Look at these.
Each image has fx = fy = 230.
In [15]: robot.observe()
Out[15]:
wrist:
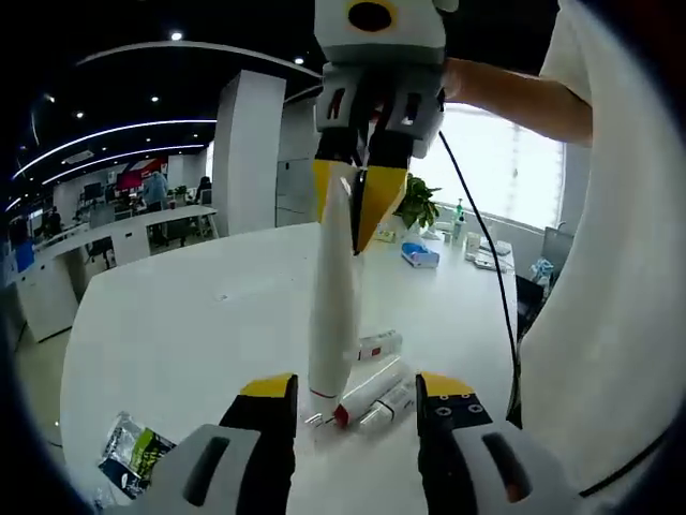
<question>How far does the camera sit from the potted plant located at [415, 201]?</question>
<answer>38.1 in</answer>
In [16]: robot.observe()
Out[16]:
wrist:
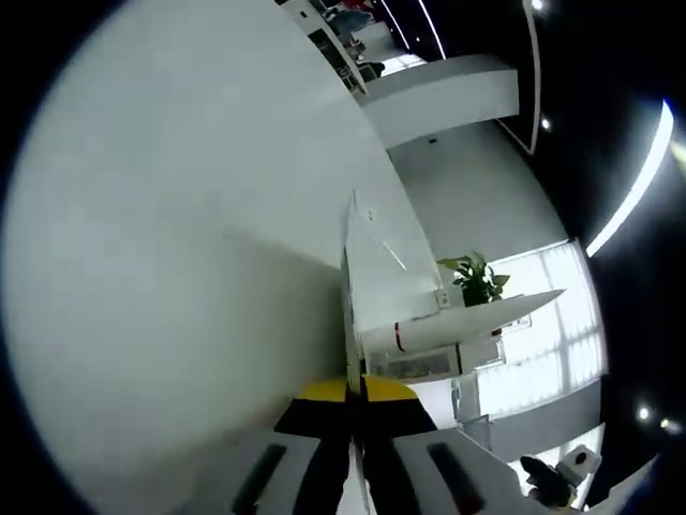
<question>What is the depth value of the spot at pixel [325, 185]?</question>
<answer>8.8 in</answer>
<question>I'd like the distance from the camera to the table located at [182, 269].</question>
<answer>2.9 in</answer>
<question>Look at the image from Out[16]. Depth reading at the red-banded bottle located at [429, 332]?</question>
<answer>6.7 in</answer>
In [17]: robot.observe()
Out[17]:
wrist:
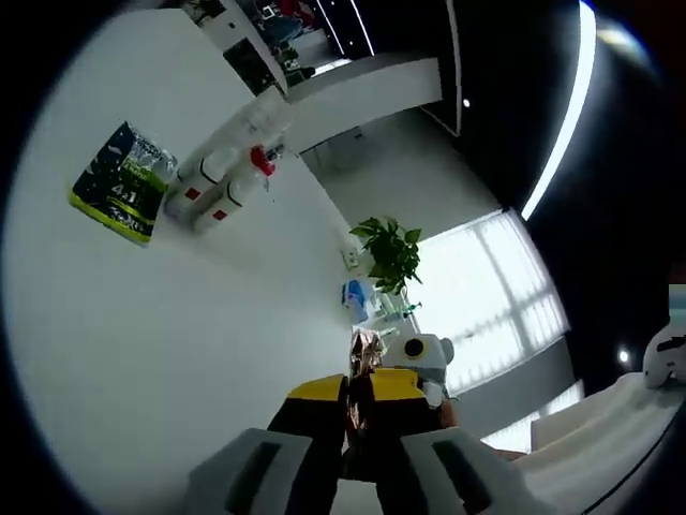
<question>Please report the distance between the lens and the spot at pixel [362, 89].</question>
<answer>77.1 in</answer>
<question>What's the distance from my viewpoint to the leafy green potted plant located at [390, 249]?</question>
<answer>39.4 in</answer>
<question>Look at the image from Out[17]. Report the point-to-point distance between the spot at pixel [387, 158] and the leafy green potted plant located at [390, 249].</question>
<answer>97.6 in</answer>
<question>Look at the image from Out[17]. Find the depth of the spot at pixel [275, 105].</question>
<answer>7.0 in</answer>
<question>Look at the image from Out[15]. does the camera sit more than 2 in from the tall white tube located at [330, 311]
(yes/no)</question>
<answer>Yes</answer>
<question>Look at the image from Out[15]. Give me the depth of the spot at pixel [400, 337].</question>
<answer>14.8 in</answer>
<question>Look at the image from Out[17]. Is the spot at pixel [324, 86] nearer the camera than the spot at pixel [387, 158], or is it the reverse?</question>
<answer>The spot at pixel [324, 86]</answer>
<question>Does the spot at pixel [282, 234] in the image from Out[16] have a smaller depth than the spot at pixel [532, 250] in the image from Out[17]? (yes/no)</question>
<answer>Yes</answer>
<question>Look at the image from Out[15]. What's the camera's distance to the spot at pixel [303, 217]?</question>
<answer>132.8 in</answer>
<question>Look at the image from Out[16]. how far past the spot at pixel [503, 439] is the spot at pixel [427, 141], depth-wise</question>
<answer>54.6 in</answer>
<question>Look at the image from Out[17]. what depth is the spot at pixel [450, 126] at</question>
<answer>104.9 in</answer>
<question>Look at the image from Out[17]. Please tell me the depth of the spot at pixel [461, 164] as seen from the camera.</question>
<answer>103.4 in</answer>
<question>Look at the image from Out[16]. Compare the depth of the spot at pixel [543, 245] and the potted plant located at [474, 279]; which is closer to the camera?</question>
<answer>The potted plant located at [474, 279]</answer>
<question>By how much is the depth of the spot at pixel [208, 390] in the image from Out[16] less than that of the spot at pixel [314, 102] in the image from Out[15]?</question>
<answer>105.6 in</answer>
